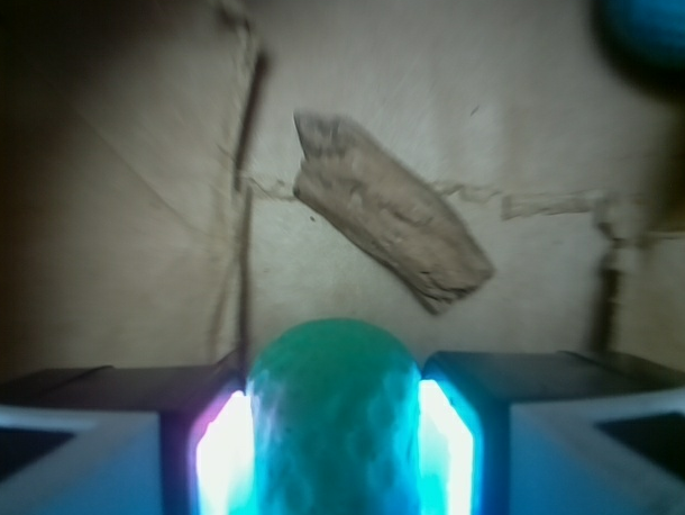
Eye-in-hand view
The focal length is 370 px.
In this picture, how far from the camera is the spot at <244, 224> (cm)? -> 10.2 cm
What's the distance from my viewpoint to the spot at <400, 151> (cm)? -> 10.4 cm
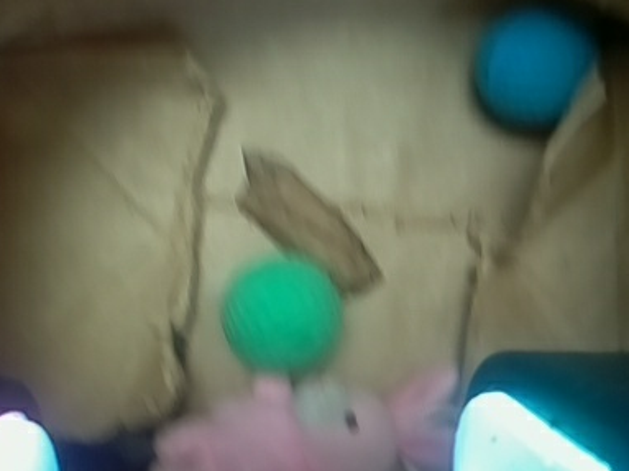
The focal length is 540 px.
In this picture, how far from the camera is the spot at <257, 383> (cm)? -> 18.7 cm
What's the distance from my viewpoint to the spot at <74, 438> (cm)? -> 18.3 cm
